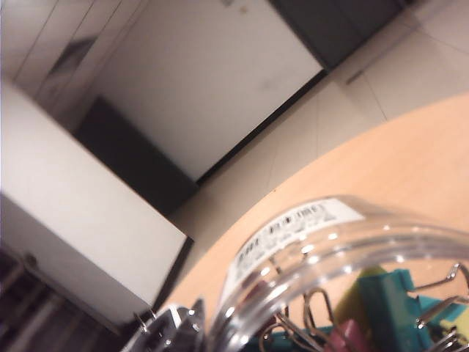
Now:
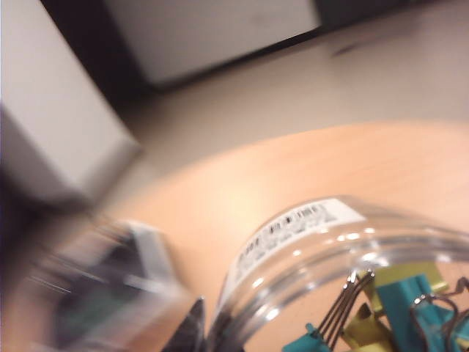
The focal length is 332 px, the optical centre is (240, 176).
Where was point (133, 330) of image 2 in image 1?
out of view
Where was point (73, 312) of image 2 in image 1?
out of view
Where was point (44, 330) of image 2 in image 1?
out of view
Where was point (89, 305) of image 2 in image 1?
out of view
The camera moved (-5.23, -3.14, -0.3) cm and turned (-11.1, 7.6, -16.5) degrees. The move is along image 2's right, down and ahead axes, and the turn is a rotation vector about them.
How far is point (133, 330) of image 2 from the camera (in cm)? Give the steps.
Match in image 1: out of view, so can't triangulate
Depth ≈ 33.2 cm
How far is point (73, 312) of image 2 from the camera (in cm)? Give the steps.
Match in image 1: out of view, so can't triangulate
Depth ≈ 37.1 cm
